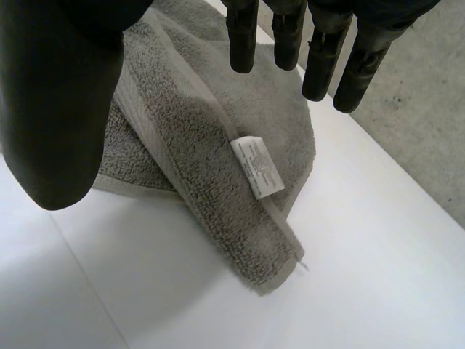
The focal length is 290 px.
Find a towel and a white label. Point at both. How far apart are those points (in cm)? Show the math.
Towel: at (182, 105), depth: about 20.0 cm
White label: at (249, 148), depth: about 21.4 cm
Offset across the image: about 5.6 cm
Depth offset = 21.4 - 20.0 = 1.4 cm
Total distance = sqrt(offset across the image^2 + depth offset^2) = sqrt(5.6^2 + 1.4^2) = 5.8 cm
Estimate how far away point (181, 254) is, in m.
0.171
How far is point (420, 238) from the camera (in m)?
0.367
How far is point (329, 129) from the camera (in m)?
0.447
